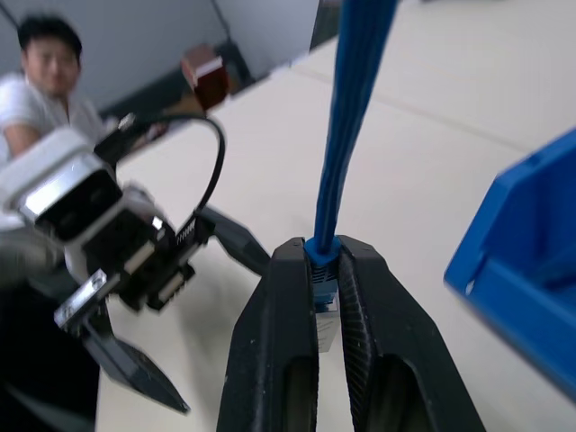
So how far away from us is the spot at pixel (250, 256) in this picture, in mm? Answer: about 199 mm
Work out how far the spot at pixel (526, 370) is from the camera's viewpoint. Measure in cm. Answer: about 16.9 cm
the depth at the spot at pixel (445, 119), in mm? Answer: about 356 mm
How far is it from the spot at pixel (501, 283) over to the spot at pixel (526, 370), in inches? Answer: about 1.9 in
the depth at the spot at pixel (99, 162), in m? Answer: about 0.171 m
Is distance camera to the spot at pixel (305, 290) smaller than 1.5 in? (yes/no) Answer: no
